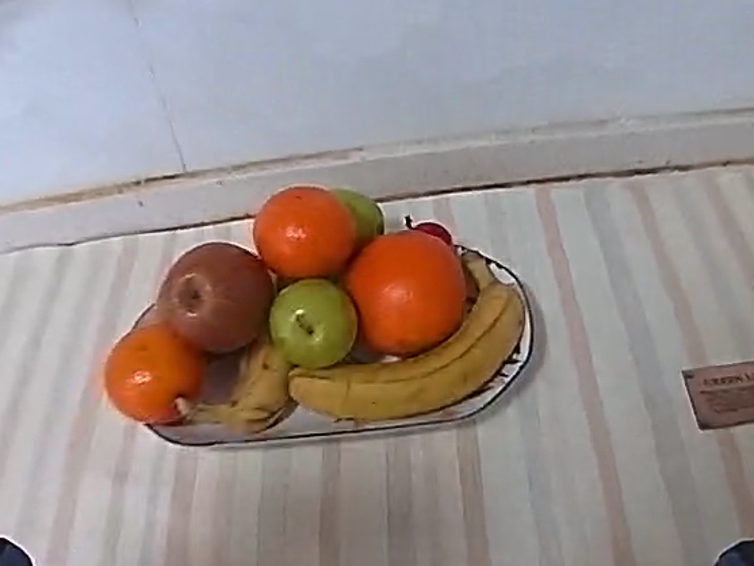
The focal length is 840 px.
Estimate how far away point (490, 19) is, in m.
0.57
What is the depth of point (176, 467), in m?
0.52
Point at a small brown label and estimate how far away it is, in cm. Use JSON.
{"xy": [739, 394], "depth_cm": 49.9}
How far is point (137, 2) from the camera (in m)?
0.55
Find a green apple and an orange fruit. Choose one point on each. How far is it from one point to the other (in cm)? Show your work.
Green apple: pixel (310, 321), depth ≈ 48.2 cm
Orange fruit: pixel (409, 285), depth ≈ 50.5 cm
Difference across the image ≈ 6.2 cm
Depth difference = 50.5 − 48.2 = 2.3 cm
Distance = √(difference across the image² + depth difference²) = √(6.2² + 2.3²) = 6.6 cm
